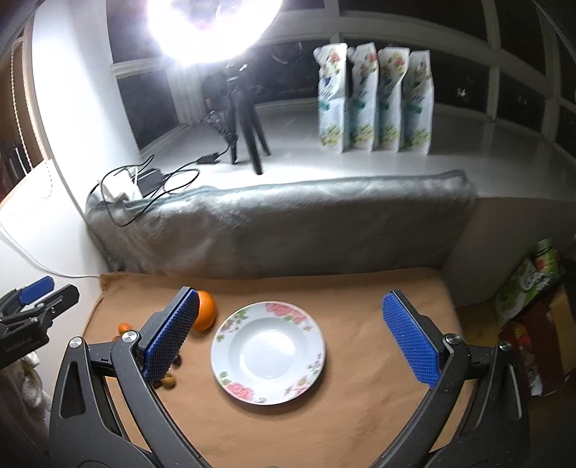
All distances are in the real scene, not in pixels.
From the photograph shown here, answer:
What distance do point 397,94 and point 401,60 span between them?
0.07 meters

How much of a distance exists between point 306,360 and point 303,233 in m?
0.20

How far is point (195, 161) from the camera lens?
505 millimetres

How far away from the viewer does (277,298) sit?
0.40 meters

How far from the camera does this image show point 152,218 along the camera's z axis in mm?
357

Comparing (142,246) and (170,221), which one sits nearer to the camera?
(170,221)

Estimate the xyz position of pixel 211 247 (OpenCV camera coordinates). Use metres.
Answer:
(-0.135, 0.035, 0.366)

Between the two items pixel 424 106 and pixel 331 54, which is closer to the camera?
pixel 331 54

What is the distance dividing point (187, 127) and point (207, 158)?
0.62 m

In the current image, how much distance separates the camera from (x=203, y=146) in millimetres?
621

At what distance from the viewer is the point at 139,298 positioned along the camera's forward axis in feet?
1.42

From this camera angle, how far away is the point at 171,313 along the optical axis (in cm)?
8.2

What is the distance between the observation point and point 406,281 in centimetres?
38.0

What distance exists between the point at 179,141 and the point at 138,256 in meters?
0.52

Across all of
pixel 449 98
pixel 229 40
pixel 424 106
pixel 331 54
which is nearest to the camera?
pixel 229 40

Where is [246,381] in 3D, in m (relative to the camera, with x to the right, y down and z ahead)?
(-0.066, 0.240, 0.280)

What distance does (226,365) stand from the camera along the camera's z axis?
298 millimetres

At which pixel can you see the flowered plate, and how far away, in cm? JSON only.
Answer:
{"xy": [230, 331], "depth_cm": 34.4}
